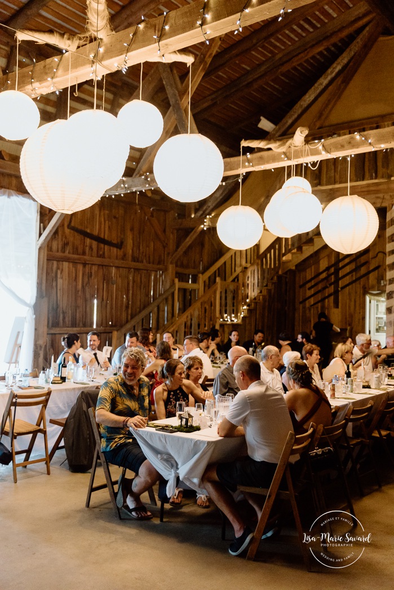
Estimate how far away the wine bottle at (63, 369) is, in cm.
657.4
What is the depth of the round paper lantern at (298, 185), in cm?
647.3
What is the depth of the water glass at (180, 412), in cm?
432.4
